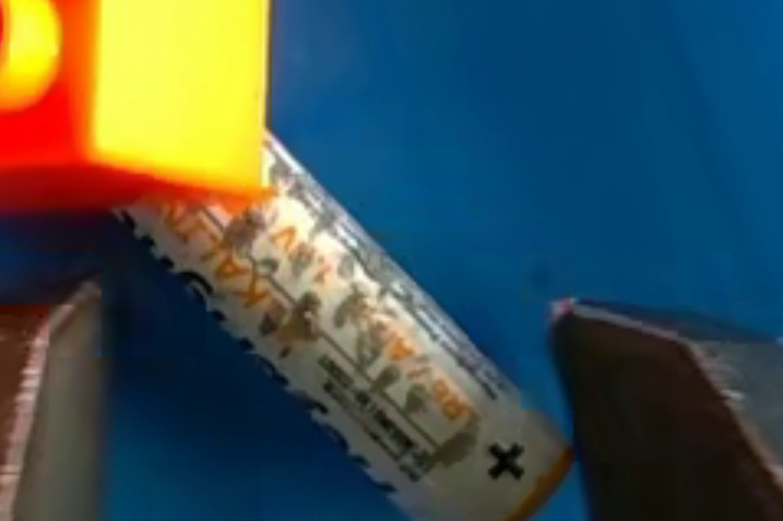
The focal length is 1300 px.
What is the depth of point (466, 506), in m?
0.10
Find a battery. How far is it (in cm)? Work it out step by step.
Location: (283, 270)
Edge pixels: (296, 396), (413, 282)
Size in the image = sqrt((413 - 296)^2 + (396 - 282)^2) = 163 px
Actual size: about 1.3 cm
Depth = focal length * actual size / size in the image = 1300 * 1.3 / 163 = 10.4 cm
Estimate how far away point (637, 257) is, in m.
0.11
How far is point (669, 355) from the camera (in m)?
0.09
